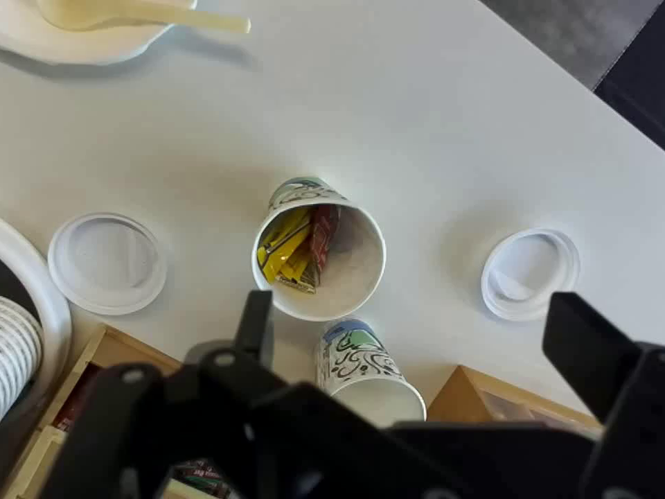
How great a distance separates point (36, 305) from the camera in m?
0.397

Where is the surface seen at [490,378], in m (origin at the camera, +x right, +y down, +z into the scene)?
(0.160, 0.132, 0.526)

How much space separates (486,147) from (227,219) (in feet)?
0.746

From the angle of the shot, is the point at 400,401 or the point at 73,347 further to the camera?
the point at 73,347

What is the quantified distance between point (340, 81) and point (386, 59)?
39mm

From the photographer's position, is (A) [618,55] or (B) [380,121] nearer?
(B) [380,121]

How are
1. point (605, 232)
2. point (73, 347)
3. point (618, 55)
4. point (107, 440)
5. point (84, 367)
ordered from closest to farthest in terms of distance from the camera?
point (107, 440), point (84, 367), point (73, 347), point (605, 232), point (618, 55)

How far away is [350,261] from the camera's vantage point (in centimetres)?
38.3

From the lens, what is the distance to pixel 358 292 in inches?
13.87

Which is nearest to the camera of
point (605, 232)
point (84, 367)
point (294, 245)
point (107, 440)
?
point (107, 440)

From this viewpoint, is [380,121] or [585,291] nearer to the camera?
[380,121]

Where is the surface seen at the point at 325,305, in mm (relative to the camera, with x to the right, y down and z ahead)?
(-5, 39, 359)

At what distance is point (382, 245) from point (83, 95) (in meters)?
0.249

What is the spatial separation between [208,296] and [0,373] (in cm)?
16.6

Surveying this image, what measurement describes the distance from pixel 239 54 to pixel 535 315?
358 millimetres

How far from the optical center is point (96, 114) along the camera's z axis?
0.378 meters

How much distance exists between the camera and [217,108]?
1.282ft

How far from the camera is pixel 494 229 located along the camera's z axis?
46.7cm

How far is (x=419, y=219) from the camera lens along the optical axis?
45.3cm

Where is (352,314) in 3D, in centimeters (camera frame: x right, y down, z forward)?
(1.9, 6.1, 48.1)

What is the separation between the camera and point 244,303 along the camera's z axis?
0.458m

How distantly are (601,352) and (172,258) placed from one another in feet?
1.195

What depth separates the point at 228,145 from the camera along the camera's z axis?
1.321 ft
